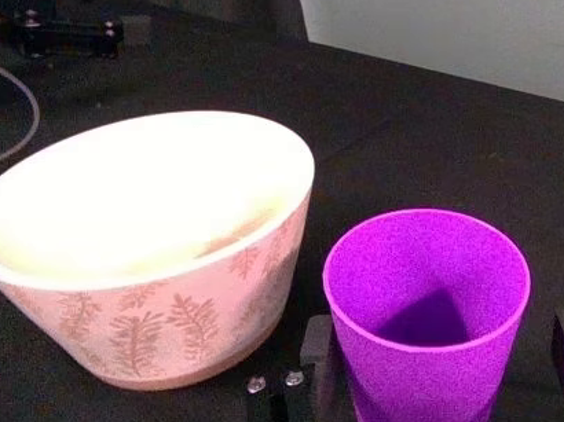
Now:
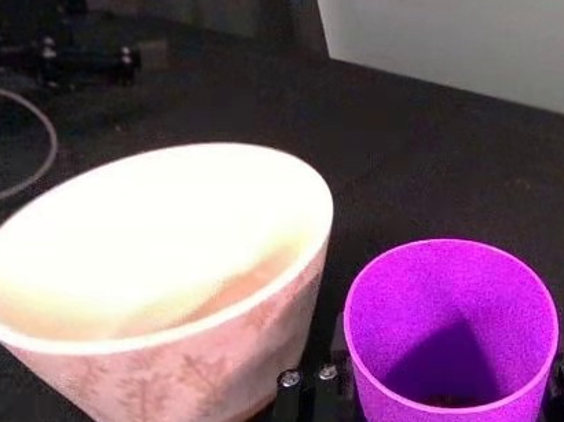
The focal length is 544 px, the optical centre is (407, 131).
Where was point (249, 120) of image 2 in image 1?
[230, 99]
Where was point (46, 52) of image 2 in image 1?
[29, 23]
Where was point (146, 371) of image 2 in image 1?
[137, 310]
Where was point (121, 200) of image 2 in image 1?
[107, 163]
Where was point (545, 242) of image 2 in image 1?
[518, 211]
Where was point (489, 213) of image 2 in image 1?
[465, 185]
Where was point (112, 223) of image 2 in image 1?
[98, 185]
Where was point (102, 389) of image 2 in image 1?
[95, 328]
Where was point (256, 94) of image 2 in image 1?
[237, 75]
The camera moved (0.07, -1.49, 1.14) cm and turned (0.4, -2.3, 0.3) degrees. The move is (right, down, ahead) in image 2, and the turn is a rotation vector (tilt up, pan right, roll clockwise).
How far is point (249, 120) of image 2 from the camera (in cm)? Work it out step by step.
Same point in image 1: (230, 99)
Lens distortion: small
Without the rotation = (230, 99) rotated by (-0.4, 2.3, -0.3) degrees = (254, 104)
Disparity in y = 104 - 120 = -16 px
Pixels from centre = 104 - 131 = -27 px
Depth = (focal length * move down - pixels from centre * move ahead) / disparity = (544 * (-1.49) - (-27) * 1.14) / (-16) = (-810.56 - (-30.78)) / (-16) = -779.78 / (-16) = 48.7 cm
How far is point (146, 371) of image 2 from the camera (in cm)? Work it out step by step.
Same point in image 1: (137, 310)
Lens distortion: small
Without the rotation = (137, 310) rotated by (-0.4, 2.3, -0.3) degrees = (164, 312)
Disparity in y = 312 - 371 = -59 px
Pixels from centre = 312 - 131 = 181 px
Depth = (focal length * move down - pixels from centre * move ahead) / disparity = (544 * (-1.49) - 181 * 1.14) / (-59) = (-810.56 - 206.34) / (-59) = -1016.9 / (-59) = 17.2 cm
